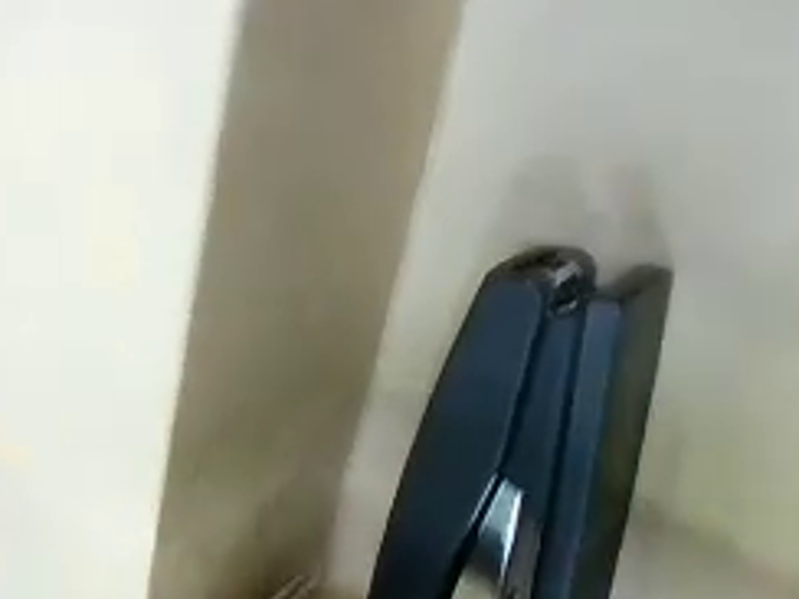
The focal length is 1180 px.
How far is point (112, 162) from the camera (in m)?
0.217
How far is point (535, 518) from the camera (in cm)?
25.5
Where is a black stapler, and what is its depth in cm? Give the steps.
Location: (505, 525)
Edges: (409, 468), (625, 522)
Span in the image = √((625 - 409)² + (522 - 468)²) = 223 px
Real span ≈ 5.1 cm
Distance = focal length · real span / span in the image = 1180 · 5.1 / 223 = 27.0 cm
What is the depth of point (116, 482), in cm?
24.1
